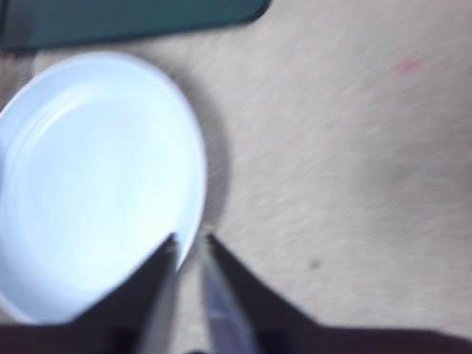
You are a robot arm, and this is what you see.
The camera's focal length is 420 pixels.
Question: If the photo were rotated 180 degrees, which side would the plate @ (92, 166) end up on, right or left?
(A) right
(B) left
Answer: (A)

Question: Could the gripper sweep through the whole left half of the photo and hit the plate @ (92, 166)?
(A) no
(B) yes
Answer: (B)

